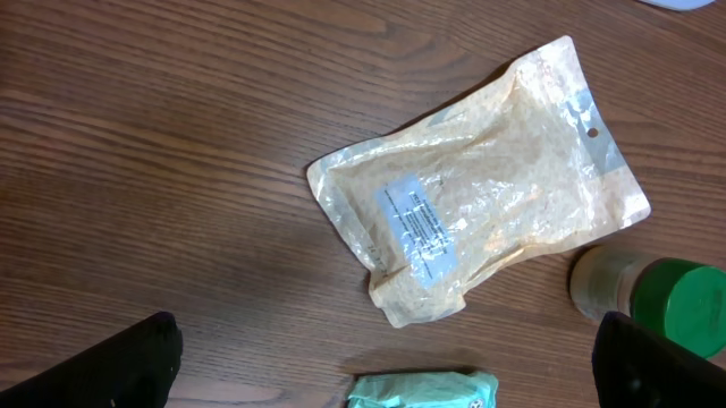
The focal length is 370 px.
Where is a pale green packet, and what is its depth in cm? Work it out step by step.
Pixel: (429, 390)
Edges: (353, 389), (496, 389)
Size in the image = 496 − 353 = 143 px
Actual size ≈ 11.2 cm
Distance = focal length × actual size ÷ size in the image = 370 × 11.2 ÷ 143 = 29.0 cm
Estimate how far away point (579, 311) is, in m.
0.33
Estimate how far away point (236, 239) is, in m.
0.26
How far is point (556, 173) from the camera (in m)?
0.28
